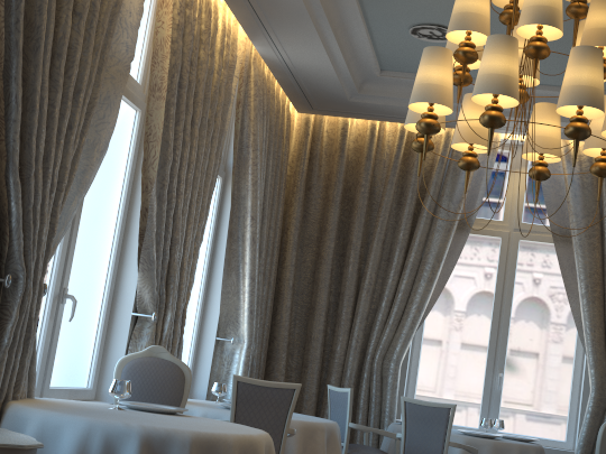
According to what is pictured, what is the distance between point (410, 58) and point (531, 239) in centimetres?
269

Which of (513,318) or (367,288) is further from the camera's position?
(513,318)

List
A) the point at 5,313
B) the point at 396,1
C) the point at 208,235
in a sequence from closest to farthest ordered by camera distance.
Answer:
1. the point at 5,313
2. the point at 396,1
3. the point at 208,235

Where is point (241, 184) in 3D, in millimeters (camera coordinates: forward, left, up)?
(9621, 586, 411)

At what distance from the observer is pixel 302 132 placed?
1125 centimetres

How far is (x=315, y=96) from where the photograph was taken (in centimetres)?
1052

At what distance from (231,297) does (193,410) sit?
7.98 ft

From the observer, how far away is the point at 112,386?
5.62 m

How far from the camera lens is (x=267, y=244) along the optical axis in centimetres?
1031

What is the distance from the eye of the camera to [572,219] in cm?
1050

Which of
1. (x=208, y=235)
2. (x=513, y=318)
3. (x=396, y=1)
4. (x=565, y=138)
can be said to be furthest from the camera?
(x=513, y=318)

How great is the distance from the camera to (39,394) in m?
6.52

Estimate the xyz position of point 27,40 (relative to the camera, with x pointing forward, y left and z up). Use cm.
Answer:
(520, 142, 96)

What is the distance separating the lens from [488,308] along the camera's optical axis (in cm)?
1729

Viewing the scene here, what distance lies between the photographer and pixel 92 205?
772 cm

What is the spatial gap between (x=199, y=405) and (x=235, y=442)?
2598 mm

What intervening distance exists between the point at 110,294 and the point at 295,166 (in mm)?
4102

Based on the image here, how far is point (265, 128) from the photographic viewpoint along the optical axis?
32.1 feet

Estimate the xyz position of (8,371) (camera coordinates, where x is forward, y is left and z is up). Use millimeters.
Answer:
(5174, 1510, -743)

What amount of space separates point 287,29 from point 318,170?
2.93 metres

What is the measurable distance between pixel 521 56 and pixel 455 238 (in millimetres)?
4757

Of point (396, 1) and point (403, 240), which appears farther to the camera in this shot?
point (403, 240)

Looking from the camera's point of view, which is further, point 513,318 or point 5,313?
point 513,318
